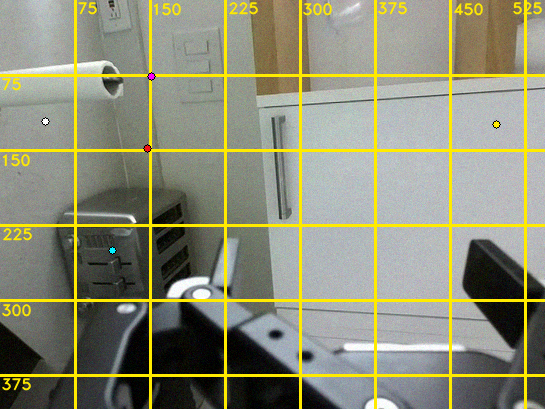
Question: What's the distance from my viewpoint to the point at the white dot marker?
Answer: 85.0 cm

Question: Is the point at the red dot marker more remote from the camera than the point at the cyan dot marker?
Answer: Yes

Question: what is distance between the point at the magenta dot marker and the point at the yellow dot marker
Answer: 76.1 cm

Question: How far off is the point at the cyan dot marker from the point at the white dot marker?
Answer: 29.6 cm

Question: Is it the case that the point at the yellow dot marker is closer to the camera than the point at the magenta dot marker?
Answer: Yes

